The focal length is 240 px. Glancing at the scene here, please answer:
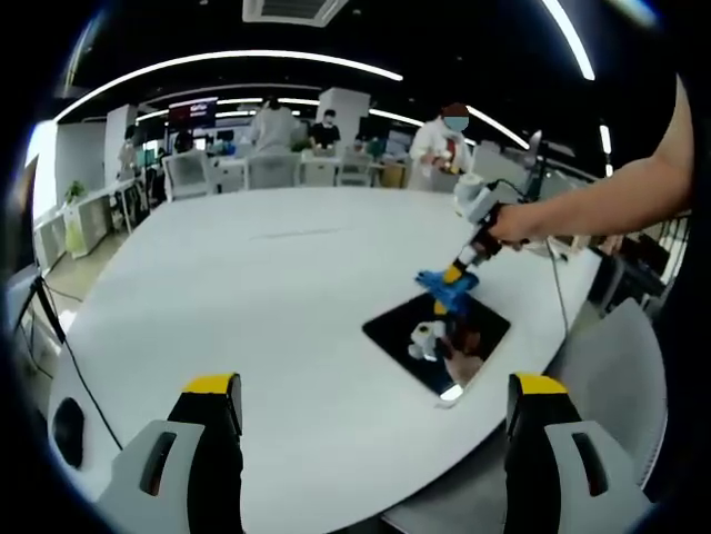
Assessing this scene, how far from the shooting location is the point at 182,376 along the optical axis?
20.1 centimetres

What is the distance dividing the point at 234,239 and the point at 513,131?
634.5 cm

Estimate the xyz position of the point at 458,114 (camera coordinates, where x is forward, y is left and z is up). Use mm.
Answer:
(1408, -701, 1203)

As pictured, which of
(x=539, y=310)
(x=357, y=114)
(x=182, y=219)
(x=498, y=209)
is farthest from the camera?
(x=357, y=114)

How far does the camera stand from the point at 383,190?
1277mm

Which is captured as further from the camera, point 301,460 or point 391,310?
point 391,310

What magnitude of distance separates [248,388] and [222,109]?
20.322 feet

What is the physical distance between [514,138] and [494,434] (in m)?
6.27

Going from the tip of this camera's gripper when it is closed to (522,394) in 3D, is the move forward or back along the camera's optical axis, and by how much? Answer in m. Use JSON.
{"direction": "back", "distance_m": 0.049}

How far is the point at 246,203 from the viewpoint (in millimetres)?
836

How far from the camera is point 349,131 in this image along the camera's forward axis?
15.530 ft

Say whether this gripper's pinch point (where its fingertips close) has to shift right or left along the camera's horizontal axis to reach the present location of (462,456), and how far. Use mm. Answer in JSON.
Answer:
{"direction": "right", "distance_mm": 102}

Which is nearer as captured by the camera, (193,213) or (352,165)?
(193,213)

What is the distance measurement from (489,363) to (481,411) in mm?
86

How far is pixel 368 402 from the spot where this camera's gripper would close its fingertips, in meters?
0.14

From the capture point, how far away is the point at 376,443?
0.19 metres

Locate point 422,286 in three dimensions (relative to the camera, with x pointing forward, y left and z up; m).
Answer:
(0.448, -0.109, -0.029)

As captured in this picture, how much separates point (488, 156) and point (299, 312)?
51.29 inches

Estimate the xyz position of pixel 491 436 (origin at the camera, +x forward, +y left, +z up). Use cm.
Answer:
(19.0, -14.2, -18.6)

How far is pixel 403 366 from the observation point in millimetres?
275

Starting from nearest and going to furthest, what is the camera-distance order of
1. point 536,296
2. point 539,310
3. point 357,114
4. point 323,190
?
1. point 539,310
2. point 536,296
3. point 323,190
4. point 357,114

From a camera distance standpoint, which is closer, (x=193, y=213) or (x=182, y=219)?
(x=182, y=219)

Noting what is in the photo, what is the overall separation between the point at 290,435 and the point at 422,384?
16.1cm

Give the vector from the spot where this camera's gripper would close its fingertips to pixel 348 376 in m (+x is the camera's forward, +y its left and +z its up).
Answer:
(0.133, 0.019, -0.072)

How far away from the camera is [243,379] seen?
8.87 inches

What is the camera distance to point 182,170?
1.44 metres

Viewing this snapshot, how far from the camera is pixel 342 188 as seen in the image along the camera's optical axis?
120.3 centimetres
